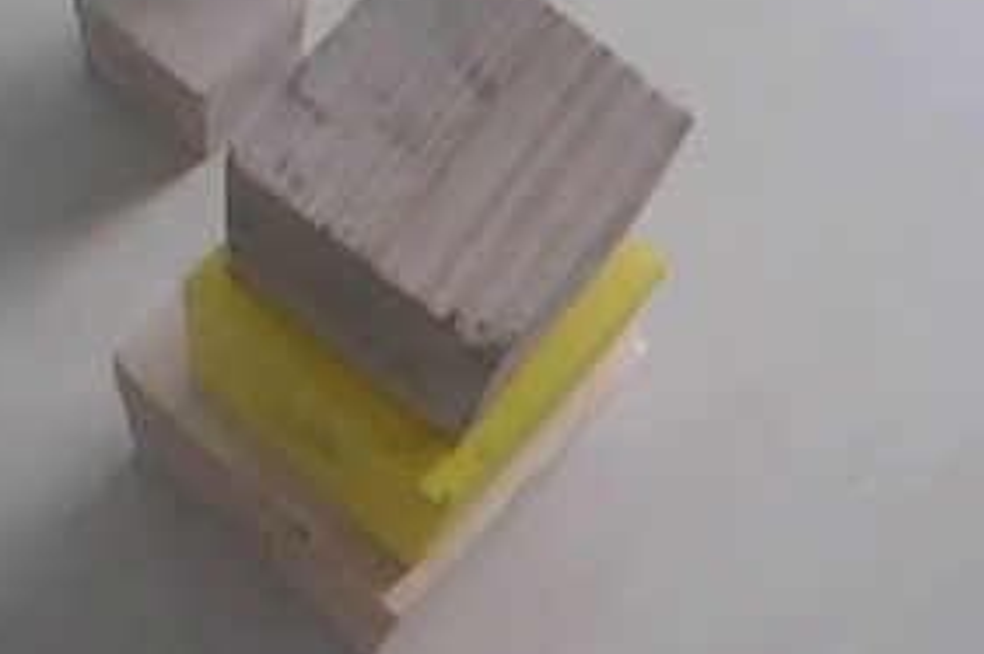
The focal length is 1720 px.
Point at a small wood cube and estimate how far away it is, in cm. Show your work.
Position in the image: (456, 159)
Opposite edges: (312, 335), (563, 16)
Span in pixels = sqrt((563 - 312)^2 + (335 - 16)^2) = 406 px
True span ≈ 6.3 cm
Depth = focal length * true span / span in pixels = 1720 * 6.3 / 406 = 26.7 cm
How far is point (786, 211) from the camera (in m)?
0.46
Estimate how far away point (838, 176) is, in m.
0.46
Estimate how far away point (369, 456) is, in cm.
29.4
